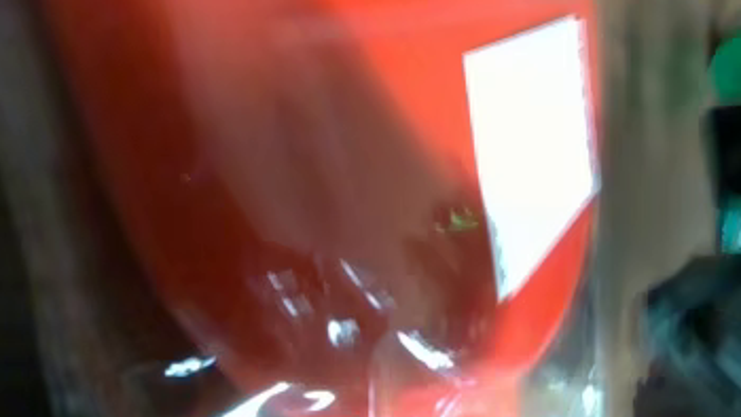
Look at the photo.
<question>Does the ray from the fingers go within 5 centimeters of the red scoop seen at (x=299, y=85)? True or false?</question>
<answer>true</answer>
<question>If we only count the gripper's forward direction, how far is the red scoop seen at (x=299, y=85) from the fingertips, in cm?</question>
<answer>Moving straight along its axis, the tool tip reaches the level of the red scoop seen at (x=299, y=85) after 5.8 centimeters.</answer>
